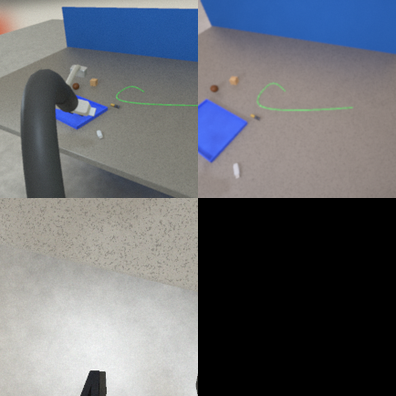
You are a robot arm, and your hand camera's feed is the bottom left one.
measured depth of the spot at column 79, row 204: 35.7 cm
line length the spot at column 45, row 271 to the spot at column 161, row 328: 33.4 cm
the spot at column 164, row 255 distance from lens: 33.7 cm
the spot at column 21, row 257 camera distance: 103.1 cm
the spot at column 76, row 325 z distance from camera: 98.7 cm
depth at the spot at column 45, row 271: 101.4 cm
